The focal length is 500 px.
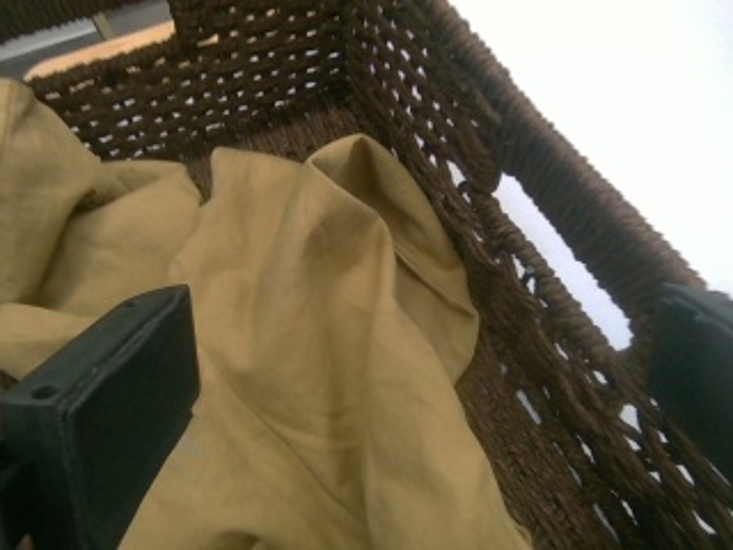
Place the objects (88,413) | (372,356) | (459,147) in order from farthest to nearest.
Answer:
(459,147), (372,356), (88,413)

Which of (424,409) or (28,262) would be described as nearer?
(424,409)

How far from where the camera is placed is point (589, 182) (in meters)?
0.15

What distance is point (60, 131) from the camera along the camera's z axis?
8.26 inches

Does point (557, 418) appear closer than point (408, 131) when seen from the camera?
Yes

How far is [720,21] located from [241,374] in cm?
41.5

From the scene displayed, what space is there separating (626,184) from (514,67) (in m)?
0.11

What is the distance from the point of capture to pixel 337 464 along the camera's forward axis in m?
0.17

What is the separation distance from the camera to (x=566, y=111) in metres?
0.32

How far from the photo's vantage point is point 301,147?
29.0 centimetres

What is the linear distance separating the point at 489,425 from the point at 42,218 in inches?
8.17

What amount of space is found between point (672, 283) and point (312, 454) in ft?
0.41

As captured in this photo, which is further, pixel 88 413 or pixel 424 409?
pixel 424 409

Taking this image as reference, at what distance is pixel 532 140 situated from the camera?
0.530 ft

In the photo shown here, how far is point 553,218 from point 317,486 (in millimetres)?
122

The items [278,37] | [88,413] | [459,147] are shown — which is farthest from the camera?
[278,37]

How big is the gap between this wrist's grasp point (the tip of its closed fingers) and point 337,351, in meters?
0.08

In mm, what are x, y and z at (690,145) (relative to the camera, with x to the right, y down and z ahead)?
(199, -79, 302)

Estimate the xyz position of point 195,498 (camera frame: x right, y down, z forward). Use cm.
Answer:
(-5.6, 7.3, 16.1)

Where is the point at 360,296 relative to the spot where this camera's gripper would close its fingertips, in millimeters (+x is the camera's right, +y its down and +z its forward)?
(-12, 1, 80)

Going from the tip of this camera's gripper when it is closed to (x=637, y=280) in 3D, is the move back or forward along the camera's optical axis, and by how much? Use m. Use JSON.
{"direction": "forward", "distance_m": 0.028}

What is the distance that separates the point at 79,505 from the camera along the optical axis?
0.06 meters

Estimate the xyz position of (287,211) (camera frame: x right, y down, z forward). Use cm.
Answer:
(-2.8, -2.3, 17.9)

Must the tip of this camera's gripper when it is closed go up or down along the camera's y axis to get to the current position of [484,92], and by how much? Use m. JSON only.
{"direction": "up", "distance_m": 0.072}

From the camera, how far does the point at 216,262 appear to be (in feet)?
0.69

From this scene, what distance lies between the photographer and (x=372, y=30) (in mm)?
239

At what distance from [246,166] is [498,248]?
12.6 centimetres
